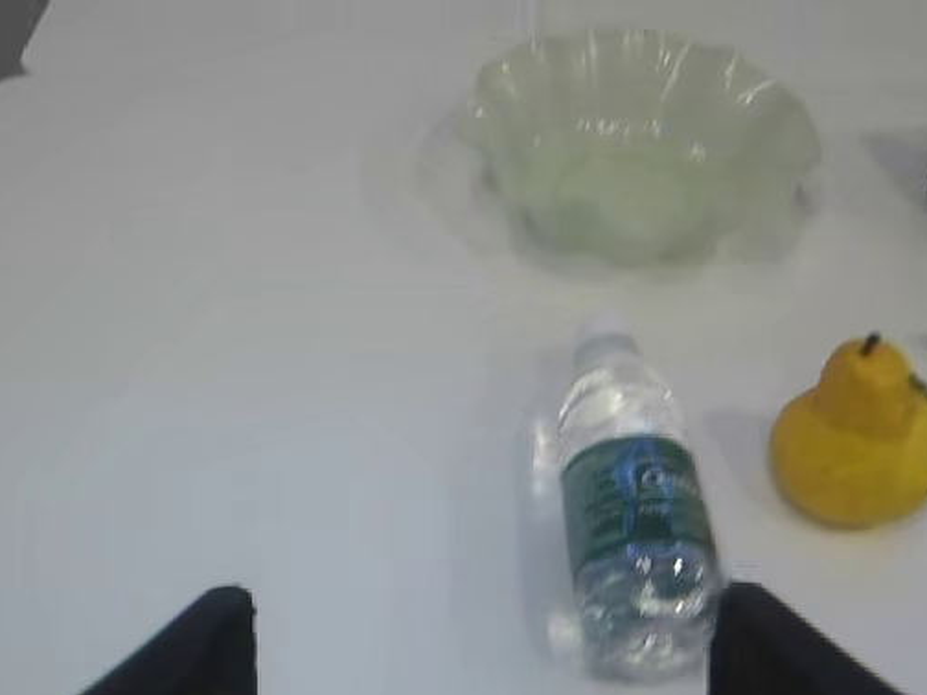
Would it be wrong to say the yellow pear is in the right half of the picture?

no

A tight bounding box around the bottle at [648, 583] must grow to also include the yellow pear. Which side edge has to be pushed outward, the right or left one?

right

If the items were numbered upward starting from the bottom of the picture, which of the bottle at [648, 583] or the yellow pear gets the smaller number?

the bottle

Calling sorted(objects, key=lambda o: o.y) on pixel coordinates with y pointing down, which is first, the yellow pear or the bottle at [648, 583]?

the yellow pear

